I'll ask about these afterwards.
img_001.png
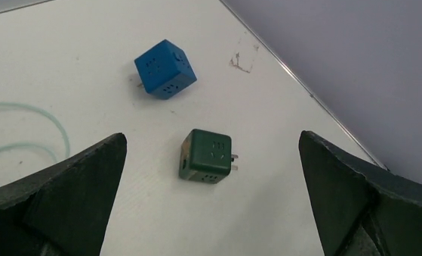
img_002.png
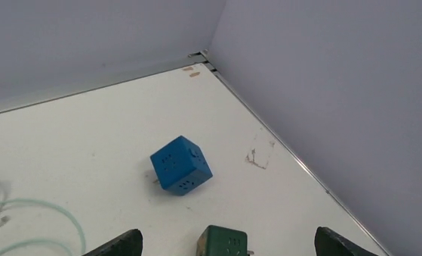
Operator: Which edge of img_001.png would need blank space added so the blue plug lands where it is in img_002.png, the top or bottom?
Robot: top
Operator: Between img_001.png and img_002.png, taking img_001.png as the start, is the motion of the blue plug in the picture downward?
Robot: yes
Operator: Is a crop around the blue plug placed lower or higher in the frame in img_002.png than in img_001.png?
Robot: lower
